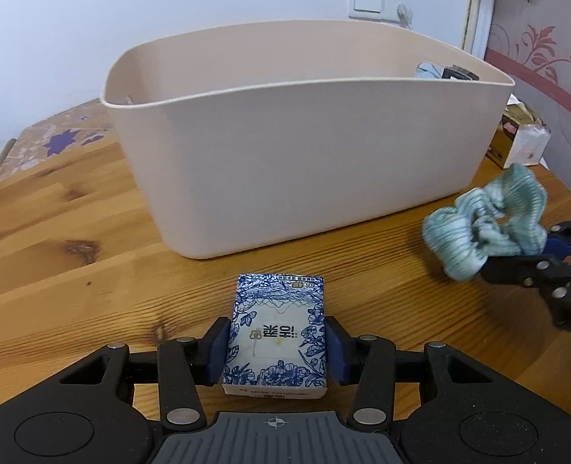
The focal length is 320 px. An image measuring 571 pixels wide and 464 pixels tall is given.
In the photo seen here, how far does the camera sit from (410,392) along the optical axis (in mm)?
144

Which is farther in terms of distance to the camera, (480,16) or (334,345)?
(480,16)

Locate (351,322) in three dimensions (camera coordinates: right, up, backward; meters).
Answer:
(0.039, -0.053, -0.178)

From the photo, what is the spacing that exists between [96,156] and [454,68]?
0.373m

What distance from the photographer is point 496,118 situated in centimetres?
18.9

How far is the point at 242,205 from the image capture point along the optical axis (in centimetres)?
16.7

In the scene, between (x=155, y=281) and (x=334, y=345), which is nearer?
(x=334, y=345)

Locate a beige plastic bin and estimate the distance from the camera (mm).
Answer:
(299, 149), 149 mm

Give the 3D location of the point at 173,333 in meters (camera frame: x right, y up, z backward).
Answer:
(-0.066, -0.059, -0.172)

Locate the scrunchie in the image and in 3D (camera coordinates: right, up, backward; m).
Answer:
[485, 225], at (0.120, 0.006, -0.163)

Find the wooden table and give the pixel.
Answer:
(65, 234)

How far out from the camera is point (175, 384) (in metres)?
0.071

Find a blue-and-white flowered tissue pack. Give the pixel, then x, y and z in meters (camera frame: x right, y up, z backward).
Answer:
(275,335), at (-0.004, -0.046, -0.137)

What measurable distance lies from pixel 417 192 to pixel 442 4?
724 millimetres

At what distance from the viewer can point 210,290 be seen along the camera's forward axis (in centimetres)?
19.3

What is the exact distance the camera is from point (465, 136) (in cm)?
18.7

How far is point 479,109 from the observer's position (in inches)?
6.71

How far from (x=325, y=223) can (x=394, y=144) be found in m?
0.068

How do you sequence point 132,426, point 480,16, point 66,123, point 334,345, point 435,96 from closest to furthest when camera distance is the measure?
point 132,426 → point 334,345 → point 435,96 → point 66,123 → point 480,16

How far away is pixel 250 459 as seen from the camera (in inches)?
1.82

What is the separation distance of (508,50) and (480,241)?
0.787 m
